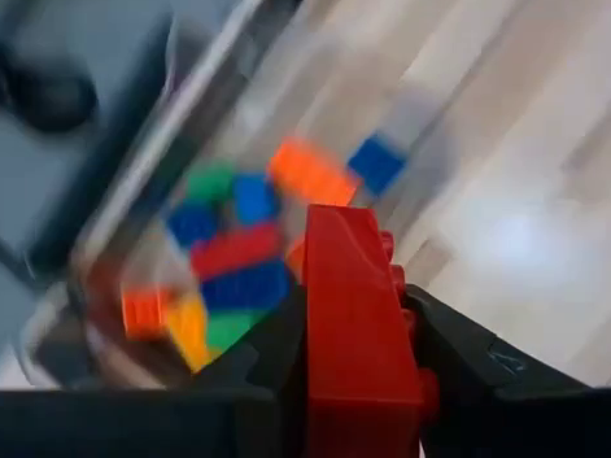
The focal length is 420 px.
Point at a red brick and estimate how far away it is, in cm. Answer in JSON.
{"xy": [347, 314], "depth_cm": 8.3}
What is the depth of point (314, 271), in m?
0.10
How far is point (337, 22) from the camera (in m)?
0.33
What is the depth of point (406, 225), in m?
0.32
